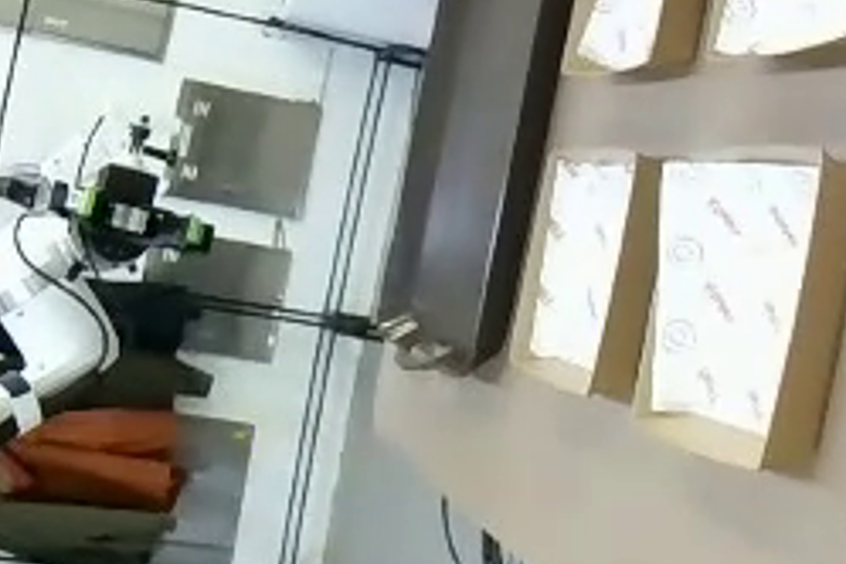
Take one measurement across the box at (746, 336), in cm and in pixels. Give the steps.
Real size ≈ 14.8 cm
Opposite edges: (732, 462), (767, 151)
Size in pixels = √((767 - 732)² + (462 - 151)²) = 313 px
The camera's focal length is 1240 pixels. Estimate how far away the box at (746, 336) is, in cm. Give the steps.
Distance from the camera = focal length × real size / size in pixels = 1240 × 14.8 / 313 = 58.6 cm
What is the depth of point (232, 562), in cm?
423.0
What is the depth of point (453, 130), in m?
1.09
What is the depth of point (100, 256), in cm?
111.9
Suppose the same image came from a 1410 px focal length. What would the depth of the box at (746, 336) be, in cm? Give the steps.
Distance from the camera = focal length × real size / size in pixels = 1410 × 14.8 / 313 = 66.7 cm
